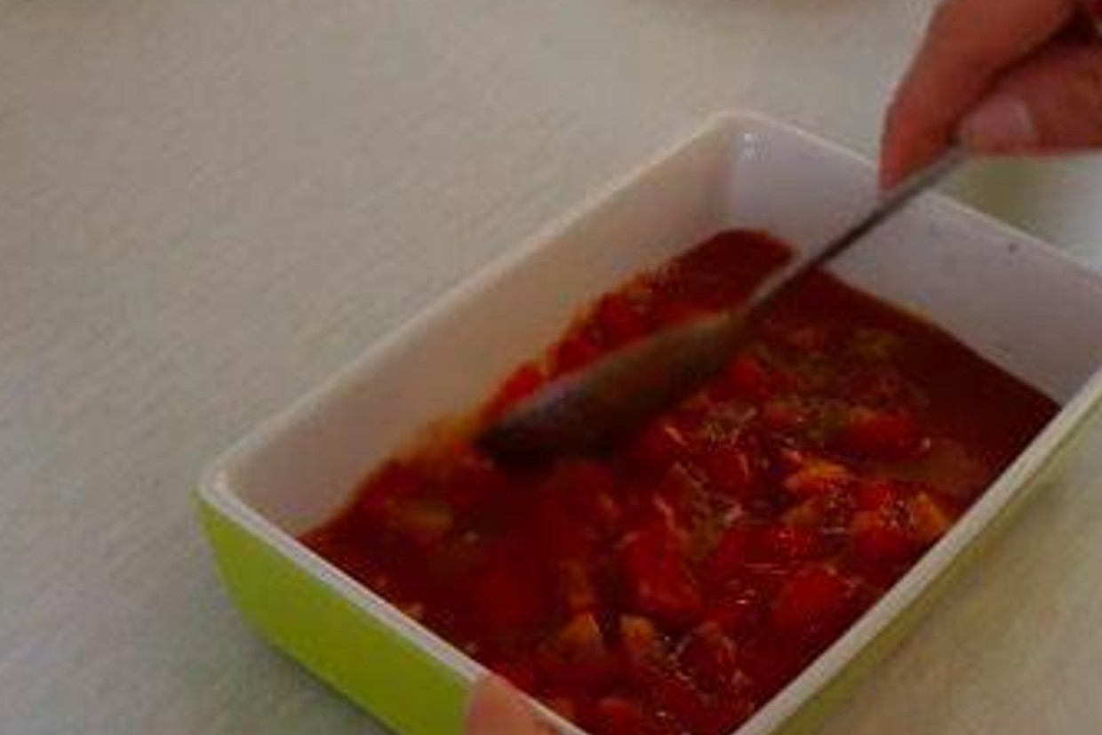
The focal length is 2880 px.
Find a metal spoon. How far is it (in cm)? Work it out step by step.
Position in the image: (663, 360)
Edges: (499, 461), (960, 161)
Apparent size = sqrt((960 - 499)**2 + (461 - 161)**2) = 550 px
True size ~ 12.4 cm
Distance from the camera = focal length * true size / apparent size = 2880 * 12.4 / 550 = 64.9 cm
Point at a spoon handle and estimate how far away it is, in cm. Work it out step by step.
Position in the image: (858, 227)
Edges: (746, 309), (962, 151)
Apparent size = sqrt((962 - 746)**2 + (309 - 151)**2) = 268 px
True size ~ 6.2 cm
Distance from the camera = focal length * true size / apparent size = 2880 * 6.2 / 268 = 66.6 cm
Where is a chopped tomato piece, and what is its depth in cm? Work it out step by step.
Position in the image: (661, 576)
Edges: (638, 531), (683, 623)
Apparent size = sqrt((683 - 638)**2 + (623 - 531)**2) = 102 px
True size ~ 2.2 cm
Distance from the camera = focal length * true size / apparent size = 2880 * 2.2 / 102 = 62.1 cm
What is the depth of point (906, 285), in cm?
70.9
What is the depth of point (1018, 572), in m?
0.657
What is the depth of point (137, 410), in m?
0.684
